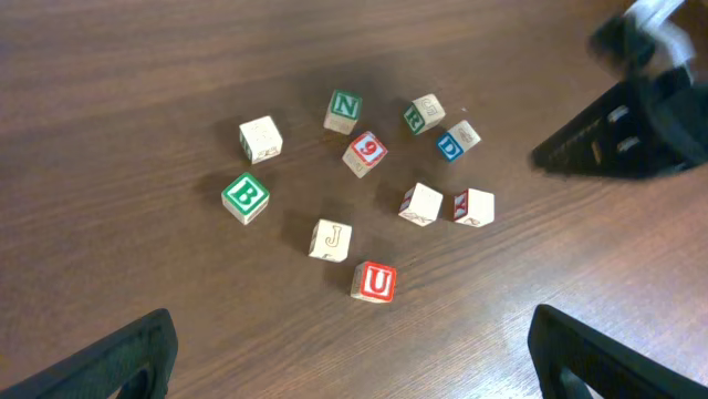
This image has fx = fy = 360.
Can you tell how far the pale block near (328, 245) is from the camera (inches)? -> about 12 in
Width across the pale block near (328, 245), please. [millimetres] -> about 32 mm
